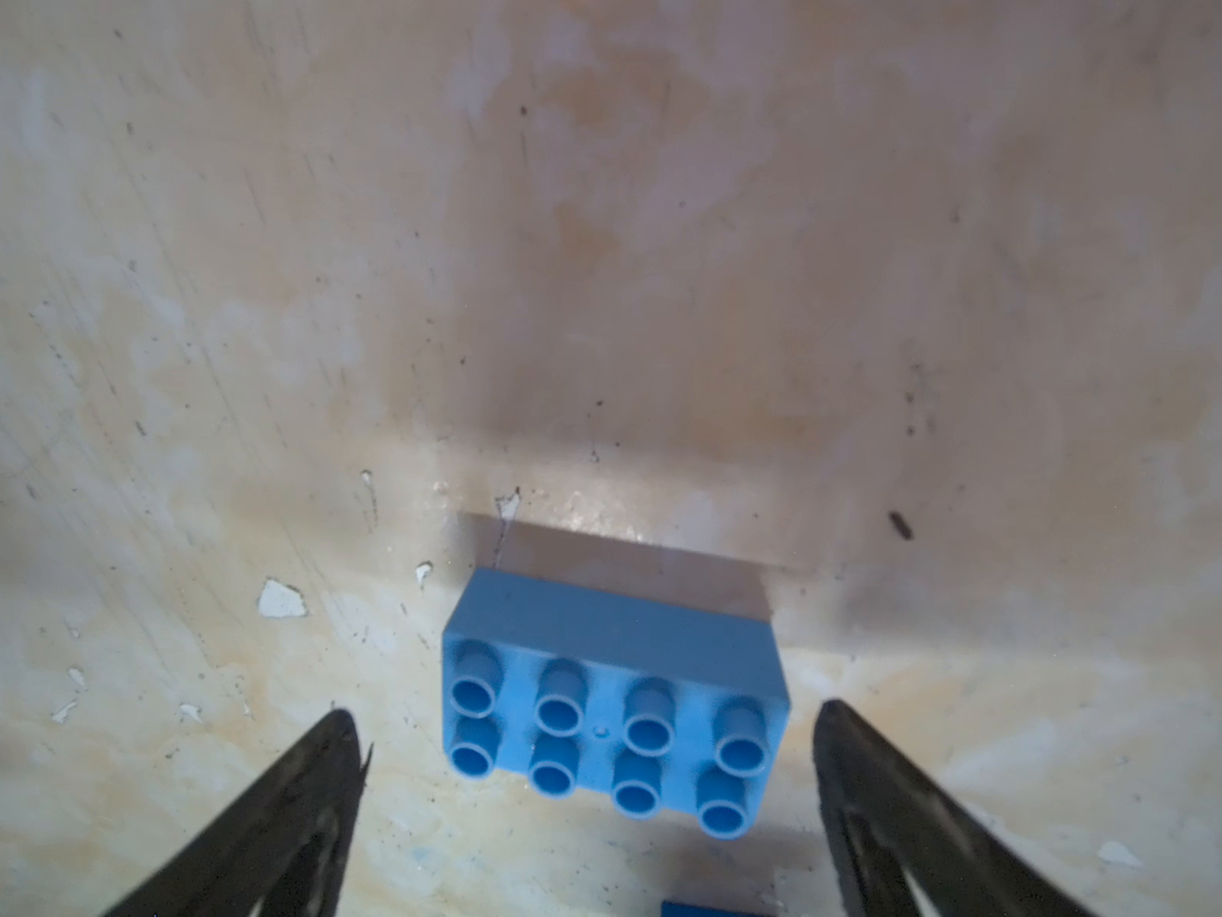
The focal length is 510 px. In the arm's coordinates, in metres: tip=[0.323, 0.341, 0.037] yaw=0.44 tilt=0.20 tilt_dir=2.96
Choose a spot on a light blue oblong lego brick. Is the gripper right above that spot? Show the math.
Light blue oblong lego brick: pixel (614, 706)
Spot straight below the gripper: (588, 729)
Gap right in the image: about 0.004 m
Gap up in the image: about 0.005 m
Image right, in the arm's axes = (cos(yaw), sin(yaw)) = (cos(0.44), sin(0.44)) = (0.905, 0.426)
Image up, in the arm's axes = (-sin(yaw), cos(yaw)) = (-0.426, 0.905)
Move = gap right * image right + gap up * image up = 0.004 * (0.905, 0.426) + 0.005 * (-0.426, 0.905) = (0.001, 0.006) m
Target = tip + move = (0.323, 0.341) + (0.001, 0.006) = (0.324, 0.347) m
Distance to move = sqrt(0.001^2 + 0.006^2) = 0.006 m
Lined up (within 0.02 m)? 0.006 < 0.02, so yes
